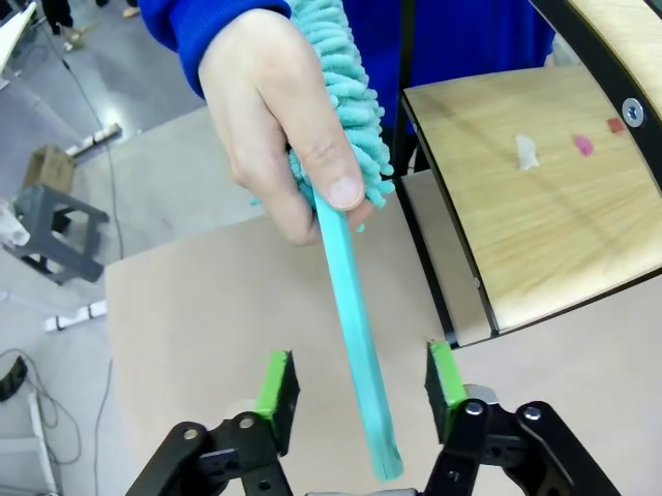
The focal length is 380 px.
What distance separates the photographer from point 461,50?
17.55 inches

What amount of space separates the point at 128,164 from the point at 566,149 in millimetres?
1868

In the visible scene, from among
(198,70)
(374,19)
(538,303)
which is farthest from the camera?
(374,19)

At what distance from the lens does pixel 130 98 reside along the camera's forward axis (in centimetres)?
179.0

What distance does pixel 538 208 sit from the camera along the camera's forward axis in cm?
23.8

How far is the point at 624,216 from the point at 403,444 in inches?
11.69

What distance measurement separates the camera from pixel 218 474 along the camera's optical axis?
0.305 ft

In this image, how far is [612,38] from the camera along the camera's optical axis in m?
0.067

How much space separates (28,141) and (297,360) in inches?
99.87

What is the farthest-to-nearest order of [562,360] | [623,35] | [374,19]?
1. [374,19]
2. [562,360]
3. [623,35]

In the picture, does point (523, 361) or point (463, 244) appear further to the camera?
point (523, 361)

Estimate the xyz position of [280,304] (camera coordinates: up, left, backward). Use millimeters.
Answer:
(-55, 59, -405)

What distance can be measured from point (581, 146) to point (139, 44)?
2.619 m

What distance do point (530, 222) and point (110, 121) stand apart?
7.158ft

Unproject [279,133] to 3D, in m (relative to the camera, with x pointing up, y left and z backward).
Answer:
(0.054, 0.024, -0.160)

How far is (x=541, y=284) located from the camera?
0.223 metres

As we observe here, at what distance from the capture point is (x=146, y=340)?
0.408m

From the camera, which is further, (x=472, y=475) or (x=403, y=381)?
(x=403, y=381)

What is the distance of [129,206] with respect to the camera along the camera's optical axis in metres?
1.550

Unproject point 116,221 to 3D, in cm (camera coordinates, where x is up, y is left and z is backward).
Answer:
(14.9, 100.9, -153.1)

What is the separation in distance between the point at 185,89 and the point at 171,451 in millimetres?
2039

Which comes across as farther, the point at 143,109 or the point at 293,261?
the point at 143,109

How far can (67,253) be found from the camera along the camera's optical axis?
127.4cm
